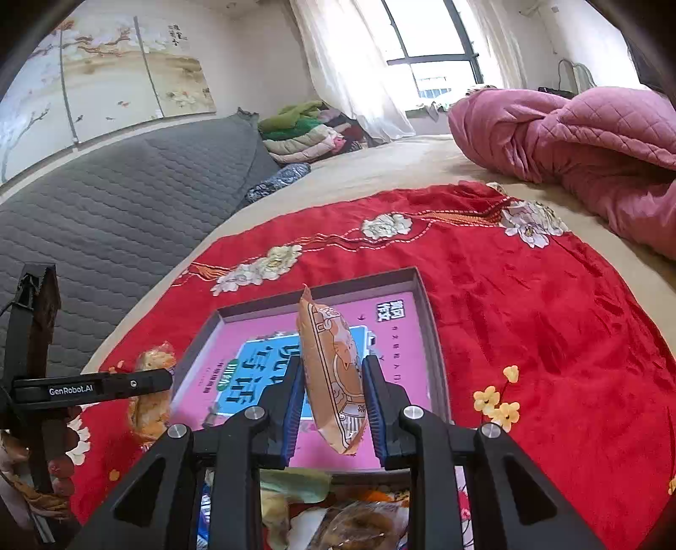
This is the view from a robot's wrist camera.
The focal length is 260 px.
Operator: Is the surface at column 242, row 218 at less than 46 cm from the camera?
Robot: Nope.
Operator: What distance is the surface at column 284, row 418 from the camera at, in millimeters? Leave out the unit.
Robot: 78
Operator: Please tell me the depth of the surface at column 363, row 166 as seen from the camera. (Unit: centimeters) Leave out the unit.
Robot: 103.1
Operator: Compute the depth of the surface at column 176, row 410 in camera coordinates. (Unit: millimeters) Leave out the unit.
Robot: 253
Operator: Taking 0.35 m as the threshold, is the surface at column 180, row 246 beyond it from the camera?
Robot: Yep.
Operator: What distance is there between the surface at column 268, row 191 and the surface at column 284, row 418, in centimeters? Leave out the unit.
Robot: 127.2
